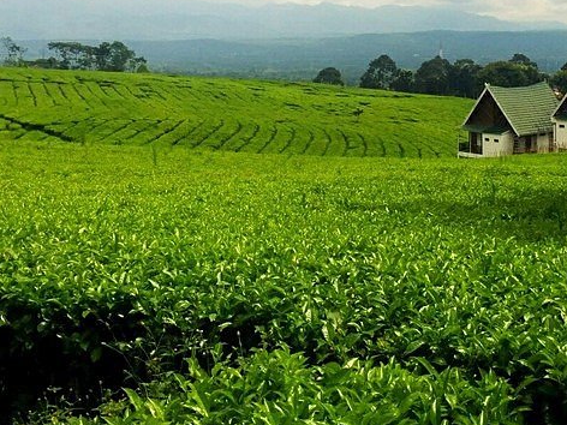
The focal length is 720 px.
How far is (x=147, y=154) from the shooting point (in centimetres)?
2923

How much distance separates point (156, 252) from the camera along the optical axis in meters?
7.59

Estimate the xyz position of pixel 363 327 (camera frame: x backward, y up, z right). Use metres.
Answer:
(-5.58, -0.87, 0.62)

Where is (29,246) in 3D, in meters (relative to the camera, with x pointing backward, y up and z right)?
(-8.18, -0.35, -2.72)

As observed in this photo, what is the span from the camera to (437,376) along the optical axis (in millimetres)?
4508

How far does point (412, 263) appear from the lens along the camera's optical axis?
6898 millimetres

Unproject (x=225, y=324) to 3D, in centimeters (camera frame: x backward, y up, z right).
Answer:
(-579, -86, -44)

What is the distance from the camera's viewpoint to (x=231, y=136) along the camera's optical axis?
2386 inches

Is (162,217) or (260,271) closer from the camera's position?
(260,271)

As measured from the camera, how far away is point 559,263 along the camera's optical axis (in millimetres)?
6876

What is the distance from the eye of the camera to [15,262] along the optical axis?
7.32 metres

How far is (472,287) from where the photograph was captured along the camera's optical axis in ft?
20.2

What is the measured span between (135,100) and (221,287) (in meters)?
71.2

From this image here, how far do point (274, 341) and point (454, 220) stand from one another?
18.7 ft

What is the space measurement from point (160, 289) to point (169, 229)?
9.97ft

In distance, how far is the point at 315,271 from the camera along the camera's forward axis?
6.86 meters

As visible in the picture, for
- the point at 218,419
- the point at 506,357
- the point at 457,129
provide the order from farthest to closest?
the point at 457,129 → the point at 506,357 → the point at 218,419

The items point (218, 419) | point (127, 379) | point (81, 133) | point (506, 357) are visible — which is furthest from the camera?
point (81, 133)

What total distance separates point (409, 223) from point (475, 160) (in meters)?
20.0

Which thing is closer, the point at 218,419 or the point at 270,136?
the point at 218,419

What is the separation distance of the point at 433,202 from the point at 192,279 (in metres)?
7.09

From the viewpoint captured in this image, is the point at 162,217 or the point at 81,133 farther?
the point at 81,133

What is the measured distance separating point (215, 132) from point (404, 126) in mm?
18358
